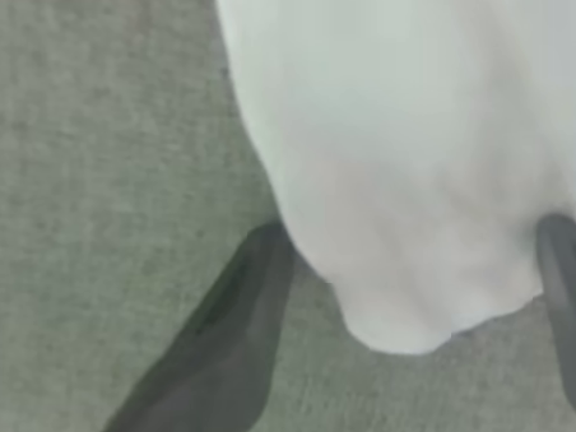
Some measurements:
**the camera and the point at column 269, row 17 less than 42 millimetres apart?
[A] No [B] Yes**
A

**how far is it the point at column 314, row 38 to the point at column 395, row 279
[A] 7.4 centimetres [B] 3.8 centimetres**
B

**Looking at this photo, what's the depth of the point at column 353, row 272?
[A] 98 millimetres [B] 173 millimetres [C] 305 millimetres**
A

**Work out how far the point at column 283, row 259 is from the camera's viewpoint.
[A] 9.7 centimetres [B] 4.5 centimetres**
A

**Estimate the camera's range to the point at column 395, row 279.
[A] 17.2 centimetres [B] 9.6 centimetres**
B

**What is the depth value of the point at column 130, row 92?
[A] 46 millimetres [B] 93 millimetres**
B

